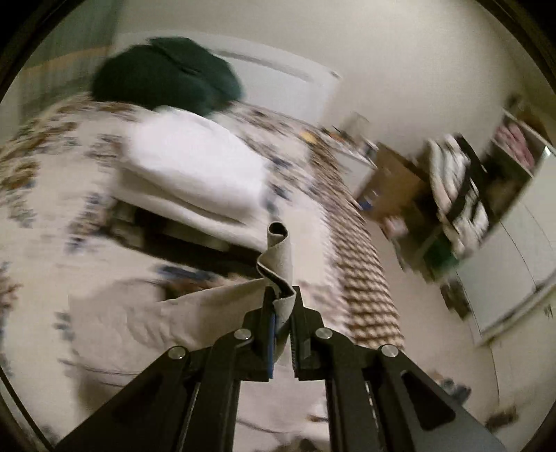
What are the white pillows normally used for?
Supporting the head during sleep

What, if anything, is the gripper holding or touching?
A pale piece of fabric

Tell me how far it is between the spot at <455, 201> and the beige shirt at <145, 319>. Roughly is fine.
Looks like 1732 mm.

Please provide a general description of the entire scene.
The photo shows a bedroom viewed through a wide-angle lens, with a black gripper in the foreground above a bed. The bed has patterned covers, white pillows and a dark green bundle of fabric near its far end. Various fabric items and other belongings are piled up on the right side of the room.

